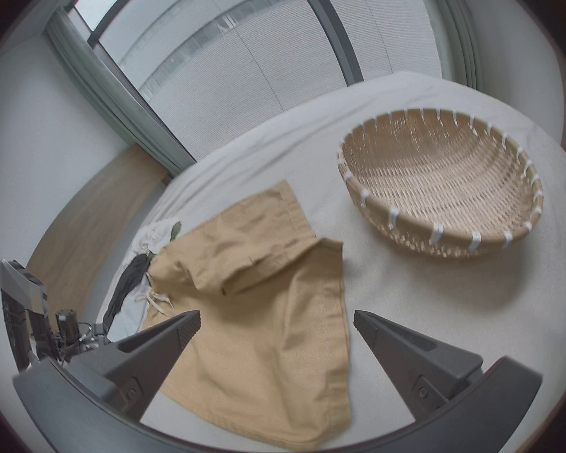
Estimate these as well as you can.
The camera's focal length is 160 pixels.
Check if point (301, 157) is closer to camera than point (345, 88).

yes

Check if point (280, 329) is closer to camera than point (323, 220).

yes

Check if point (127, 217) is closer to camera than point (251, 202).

no

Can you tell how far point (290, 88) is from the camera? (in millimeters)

921 mm

